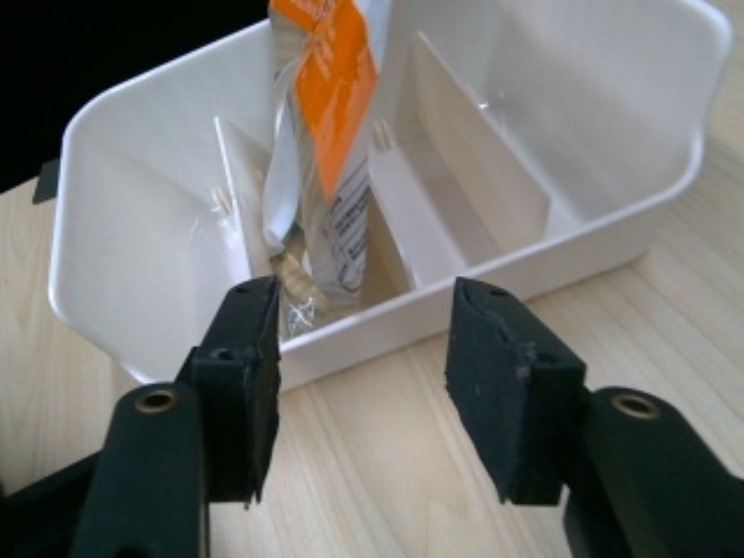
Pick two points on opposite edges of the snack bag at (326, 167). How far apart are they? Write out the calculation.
Physical size ≈ 3.7 cm
Endpoints: (271, 166), (367, 169)
Size in pixels = sqrt((367 - 271)^2 + (169 - 166)^2) = 96 px
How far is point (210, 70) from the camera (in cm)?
24.0
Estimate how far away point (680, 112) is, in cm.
17.7
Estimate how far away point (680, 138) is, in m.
0.180
